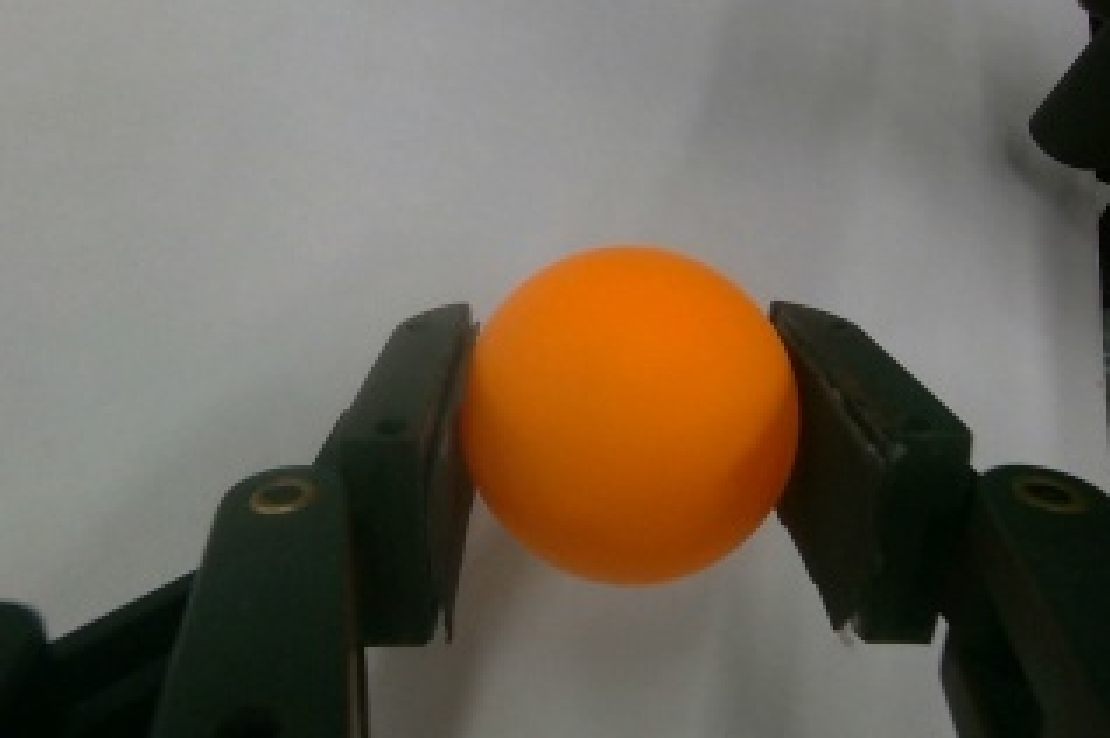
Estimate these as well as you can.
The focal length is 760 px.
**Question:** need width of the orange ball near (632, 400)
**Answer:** roughly 1.3 inches

